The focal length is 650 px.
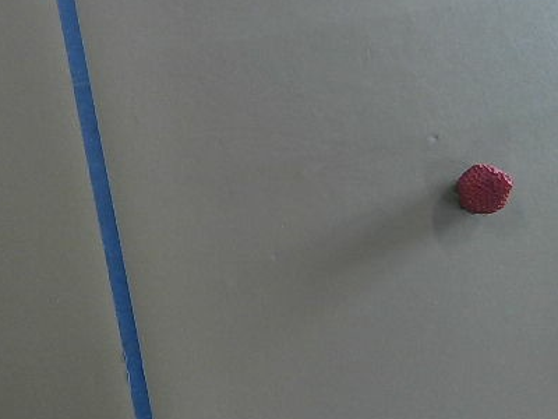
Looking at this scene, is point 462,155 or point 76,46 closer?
point 76,46

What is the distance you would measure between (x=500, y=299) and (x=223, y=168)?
0.19m

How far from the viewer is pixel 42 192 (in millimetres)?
354

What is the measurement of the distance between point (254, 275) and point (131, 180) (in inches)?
3.59

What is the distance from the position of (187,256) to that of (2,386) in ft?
0.42

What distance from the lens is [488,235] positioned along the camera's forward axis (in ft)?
1.38

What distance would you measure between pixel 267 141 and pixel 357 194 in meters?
0.06

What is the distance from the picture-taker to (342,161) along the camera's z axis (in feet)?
1.30

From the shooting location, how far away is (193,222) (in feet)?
1.23

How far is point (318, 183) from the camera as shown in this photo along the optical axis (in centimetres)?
39.3

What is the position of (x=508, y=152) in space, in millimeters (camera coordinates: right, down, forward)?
(143, -35, 423)

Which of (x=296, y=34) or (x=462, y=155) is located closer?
(x=296, y=34)

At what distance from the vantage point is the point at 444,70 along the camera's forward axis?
1.349ft

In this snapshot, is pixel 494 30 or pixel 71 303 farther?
pixel 494 30

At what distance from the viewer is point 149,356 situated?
1.217 feet

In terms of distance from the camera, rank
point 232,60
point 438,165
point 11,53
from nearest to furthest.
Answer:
point 11,53 → point 232,60 → point 438,165

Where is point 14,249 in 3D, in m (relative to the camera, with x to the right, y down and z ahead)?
(-0.148, 0.022, 0.351)

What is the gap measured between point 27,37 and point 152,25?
71mm

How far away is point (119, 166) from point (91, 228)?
3.8 centimetres

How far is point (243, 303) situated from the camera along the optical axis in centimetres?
38.4

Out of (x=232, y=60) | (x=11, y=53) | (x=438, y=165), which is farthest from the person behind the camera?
(x=438, y=165)

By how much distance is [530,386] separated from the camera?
429 mm

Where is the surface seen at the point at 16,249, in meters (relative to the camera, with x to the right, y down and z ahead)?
(-0.147, 0.022, 0.351)
